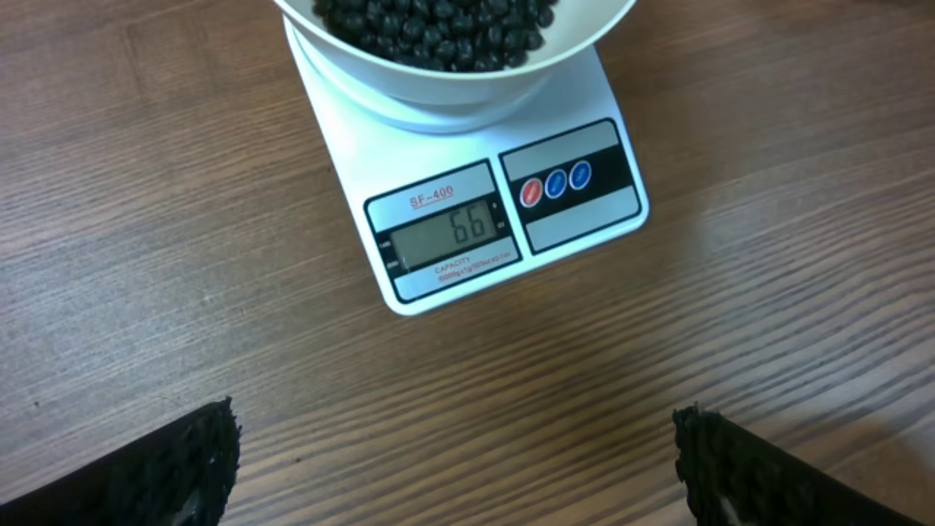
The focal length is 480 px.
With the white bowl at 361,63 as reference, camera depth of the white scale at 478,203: farther.
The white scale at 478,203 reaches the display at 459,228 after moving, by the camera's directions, 10 mm left, 13 mm down and 1 mm back.
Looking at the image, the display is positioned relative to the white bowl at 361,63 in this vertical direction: down.
